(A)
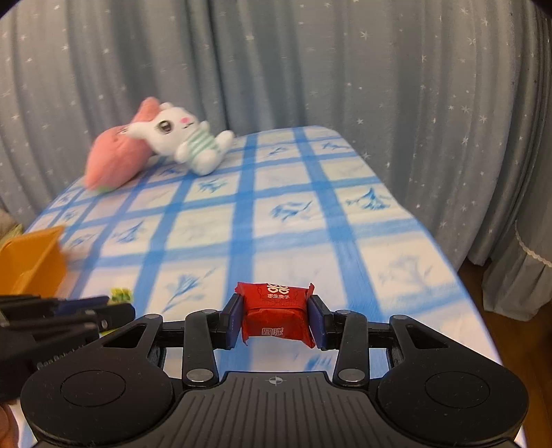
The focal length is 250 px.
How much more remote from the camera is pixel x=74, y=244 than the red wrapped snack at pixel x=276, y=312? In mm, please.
221
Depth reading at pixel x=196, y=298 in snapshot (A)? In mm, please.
244
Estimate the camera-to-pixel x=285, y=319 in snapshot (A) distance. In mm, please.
127
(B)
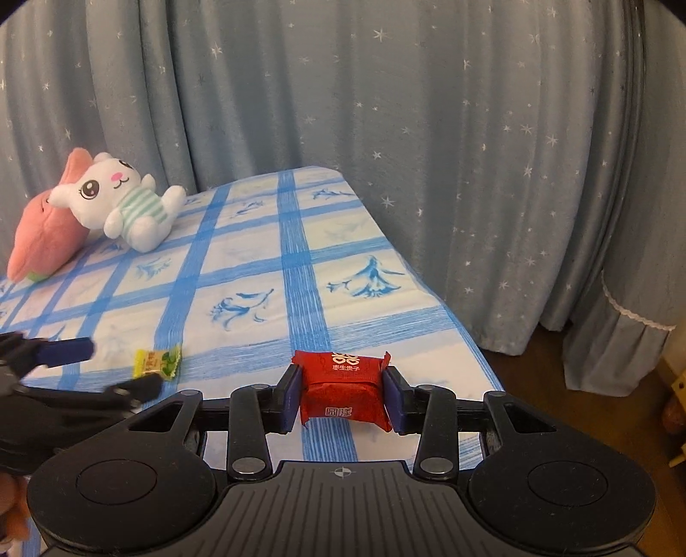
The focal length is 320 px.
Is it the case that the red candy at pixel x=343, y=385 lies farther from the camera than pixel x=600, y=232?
No
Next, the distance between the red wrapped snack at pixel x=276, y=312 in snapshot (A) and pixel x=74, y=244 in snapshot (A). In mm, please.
413
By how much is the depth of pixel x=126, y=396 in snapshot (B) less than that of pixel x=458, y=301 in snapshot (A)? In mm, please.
49
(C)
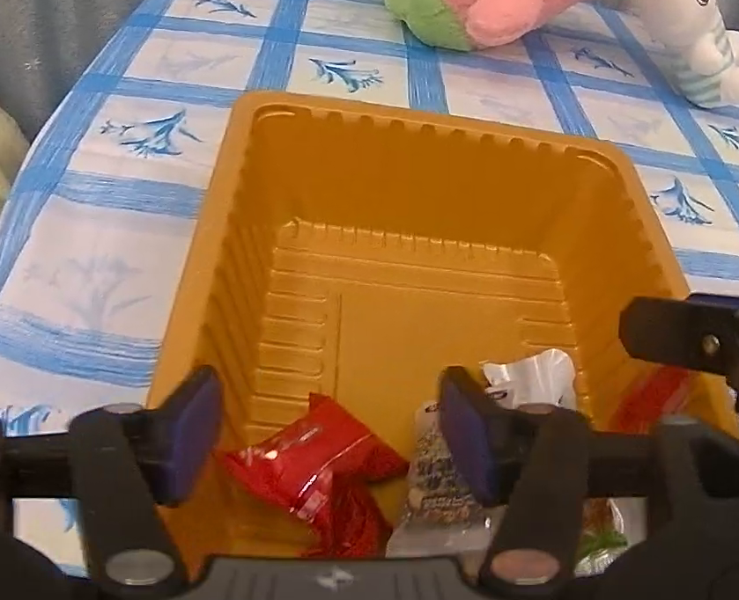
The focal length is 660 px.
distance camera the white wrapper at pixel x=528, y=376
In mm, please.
276
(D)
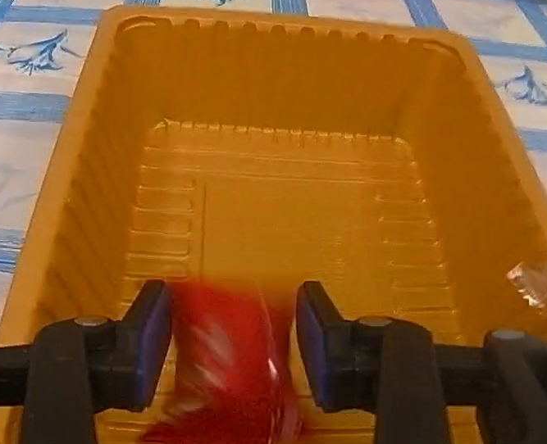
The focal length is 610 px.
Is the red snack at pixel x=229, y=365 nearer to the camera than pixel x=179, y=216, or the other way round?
red snack at pixel x=229, y=365
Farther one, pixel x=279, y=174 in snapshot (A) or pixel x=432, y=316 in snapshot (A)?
pixel x=279, y=174 in snapshot (A)
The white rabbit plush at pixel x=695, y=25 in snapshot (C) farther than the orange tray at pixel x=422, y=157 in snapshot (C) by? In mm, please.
124
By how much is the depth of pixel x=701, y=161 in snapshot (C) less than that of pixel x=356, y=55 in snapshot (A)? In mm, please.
107
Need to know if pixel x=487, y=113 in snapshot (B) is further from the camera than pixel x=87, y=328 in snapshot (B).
Yes
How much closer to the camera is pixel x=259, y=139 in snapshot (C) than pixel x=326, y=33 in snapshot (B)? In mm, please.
146
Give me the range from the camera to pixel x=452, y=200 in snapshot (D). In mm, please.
309
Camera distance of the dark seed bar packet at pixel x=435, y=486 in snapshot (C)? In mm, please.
227
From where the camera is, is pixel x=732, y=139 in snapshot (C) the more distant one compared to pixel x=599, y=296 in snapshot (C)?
Yes
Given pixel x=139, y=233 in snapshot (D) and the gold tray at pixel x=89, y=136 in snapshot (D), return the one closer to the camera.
gold tray at pixel x=89, y=136 in snapshot (D)
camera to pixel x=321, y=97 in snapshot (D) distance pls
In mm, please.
348
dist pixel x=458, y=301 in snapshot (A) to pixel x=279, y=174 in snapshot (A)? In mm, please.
328
